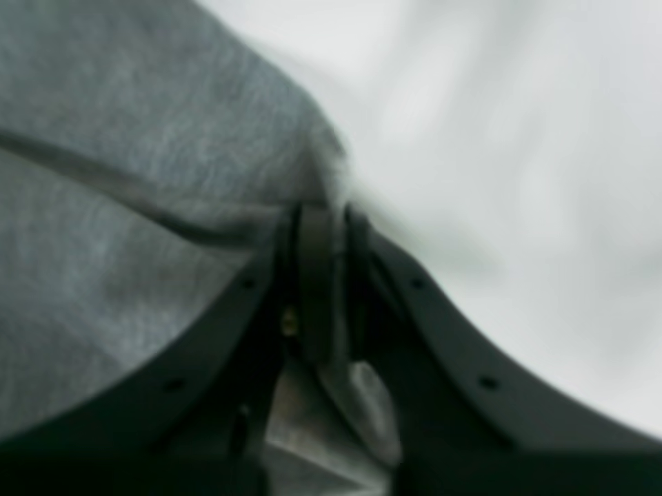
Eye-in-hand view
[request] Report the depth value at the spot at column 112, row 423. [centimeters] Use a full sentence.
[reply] The range from the camera to the spot at column 112, row 423 is 5.1 cm.
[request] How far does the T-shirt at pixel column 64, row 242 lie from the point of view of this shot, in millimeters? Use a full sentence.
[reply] The range from the camera to the T-shirt at pixel column 64, row 242 is 128 mm.
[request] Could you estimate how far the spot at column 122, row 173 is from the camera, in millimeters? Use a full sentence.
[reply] In this image, the depth of the spot at column 122, row 173 is roughly 129 mm.
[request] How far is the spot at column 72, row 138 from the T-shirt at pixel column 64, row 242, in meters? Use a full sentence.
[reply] Measured point to point, the spot at column 72, row 138 and the T-shirt at pixel column 64, row 242 are 0.035 m apart.
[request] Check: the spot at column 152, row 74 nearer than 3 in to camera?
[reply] No
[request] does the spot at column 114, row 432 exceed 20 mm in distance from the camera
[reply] Yes
